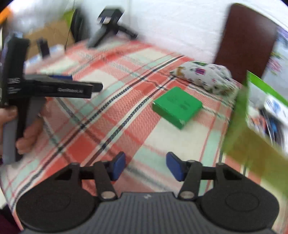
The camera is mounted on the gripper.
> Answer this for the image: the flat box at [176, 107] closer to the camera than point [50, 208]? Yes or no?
No.
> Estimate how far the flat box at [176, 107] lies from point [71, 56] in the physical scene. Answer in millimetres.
The vector from point [71, 56] to the flat box at [176, 107] has a length of 362mm.
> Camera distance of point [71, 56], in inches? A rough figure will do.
Seen from the camera, point [71, 56] lies at a depth of 13in.
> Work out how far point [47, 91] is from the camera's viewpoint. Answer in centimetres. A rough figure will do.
From where the picture was taken, point [47, 91] is about 12cm away.
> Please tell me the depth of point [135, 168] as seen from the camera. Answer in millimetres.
Point [135, 168] is at a depth of 145mm.
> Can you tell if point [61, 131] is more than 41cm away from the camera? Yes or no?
No.
